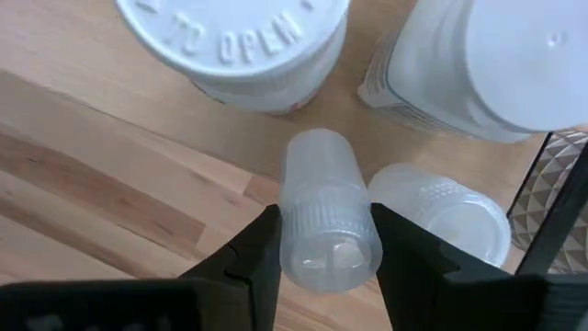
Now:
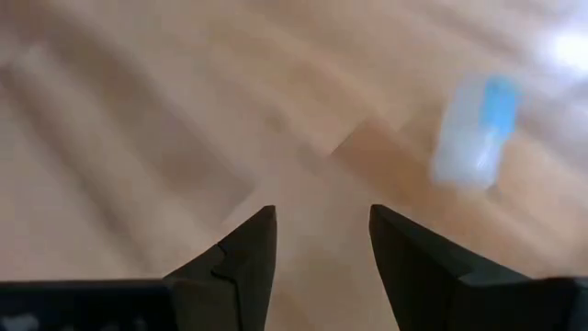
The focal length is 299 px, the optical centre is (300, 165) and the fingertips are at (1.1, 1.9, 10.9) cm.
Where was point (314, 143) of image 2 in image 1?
[231, 192]
